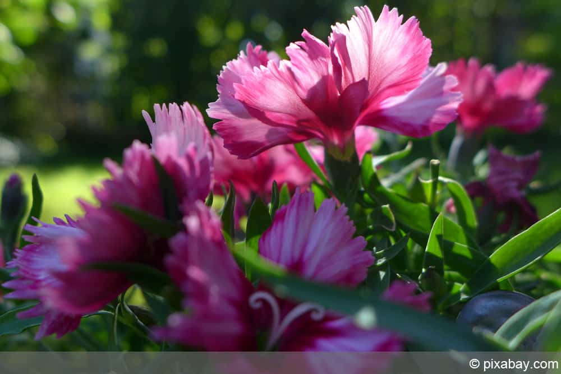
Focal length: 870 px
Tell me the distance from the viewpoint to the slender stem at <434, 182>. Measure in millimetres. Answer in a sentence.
That's 178 millimeters.
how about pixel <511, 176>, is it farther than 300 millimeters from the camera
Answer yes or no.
no
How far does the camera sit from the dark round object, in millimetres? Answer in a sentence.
Its depth is about 140 millimeters.
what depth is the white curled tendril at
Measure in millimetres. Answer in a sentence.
It's roughly 125 millimeters from the lens.
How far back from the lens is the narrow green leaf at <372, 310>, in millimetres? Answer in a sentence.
Its depth is about 110 millimeters.
